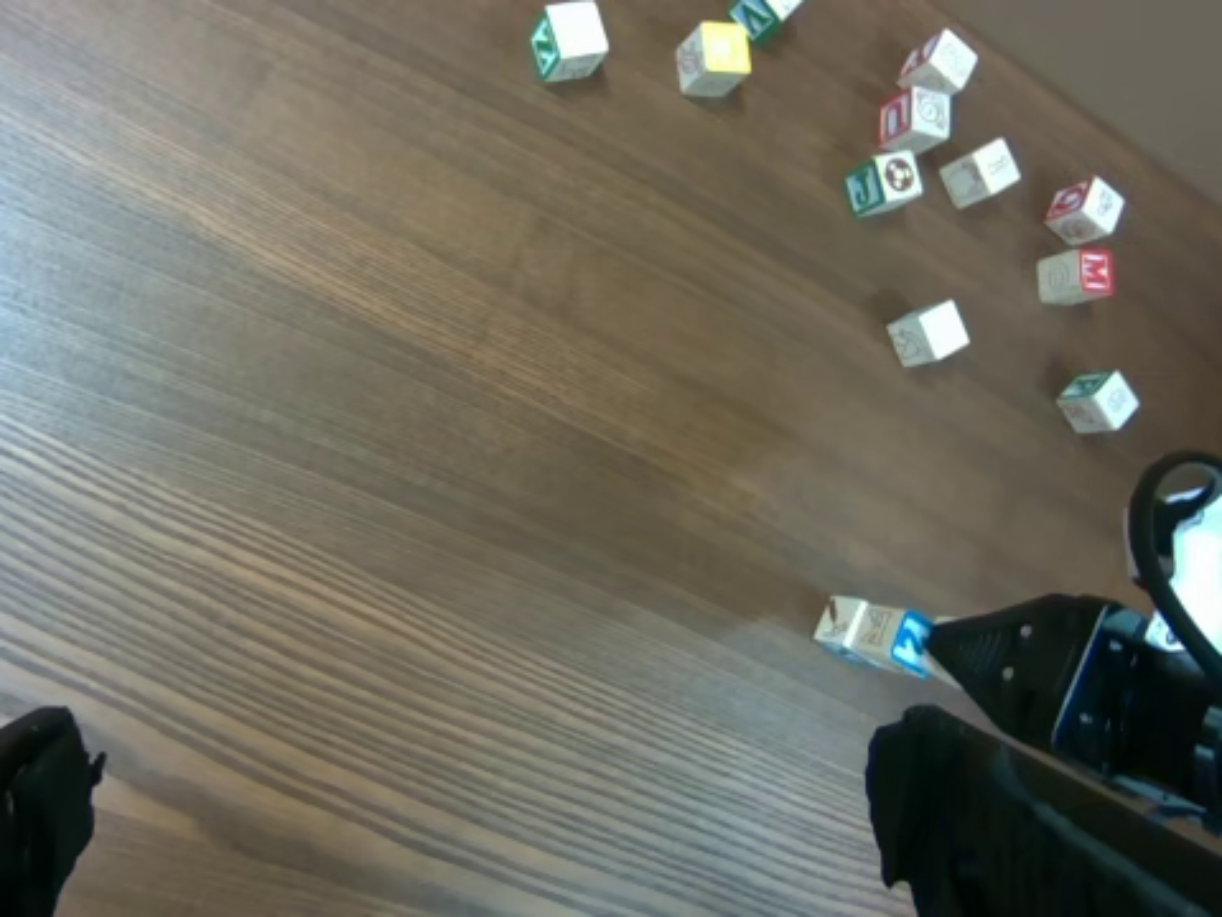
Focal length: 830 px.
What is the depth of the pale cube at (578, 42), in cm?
46.0
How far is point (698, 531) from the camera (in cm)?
48.3
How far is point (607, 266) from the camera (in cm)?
48.1
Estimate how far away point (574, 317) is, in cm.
47.2
